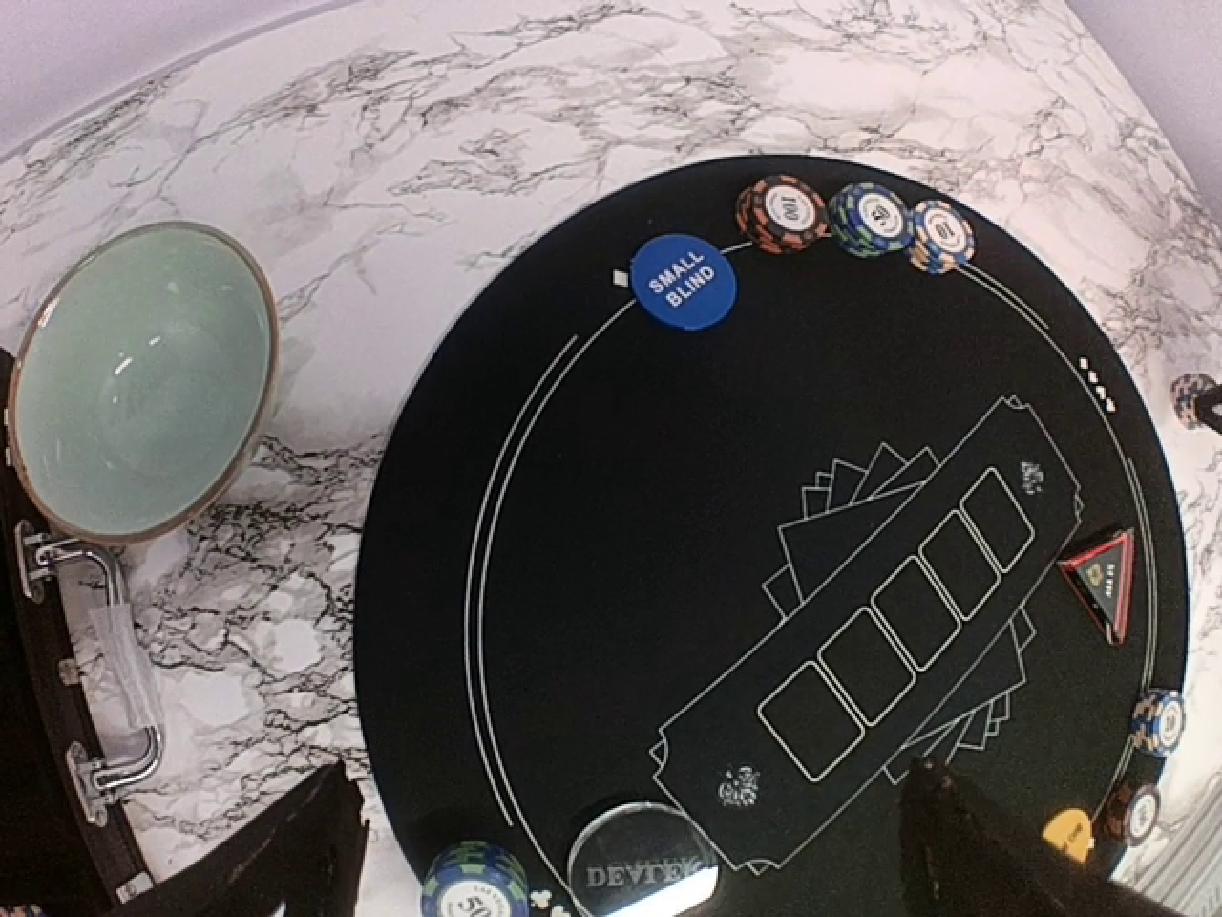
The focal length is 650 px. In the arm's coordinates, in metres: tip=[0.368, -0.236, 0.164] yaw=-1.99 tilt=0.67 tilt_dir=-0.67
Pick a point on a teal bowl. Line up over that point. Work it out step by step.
Teal bowl: pixel (146, 362)
Going straight down, the gripper lands at: (556, 691)
Offset right in the picture ≈ -0.172 m
Offset up in the picture ≈ 0.123 m
Picture right, in the arm's axes = (cos(yaw), sin(yaw)) = (cos(-1.99), sin(-1.99)) = (-0.407, -0.913)
Picture up, in the arm's axes = (-sin(yaw), cos(yaw)) = (0.913, -0.407)
Move = offset right × picture right + offset up × picture up = -0.172 × (-0.407, -0.913) + 0.123 × (0.913, -0.407) = (0.182, 0.107) m
Goal = tip + move = (0.368, -0.236) + (0.182, 0.107) = (0.550, -0.129) m
Length of the move = √(0.182² + 0.107²) = 0.211 m
Already lined up (within 0.02 m)? 0.211 ≥ 0.02, so no
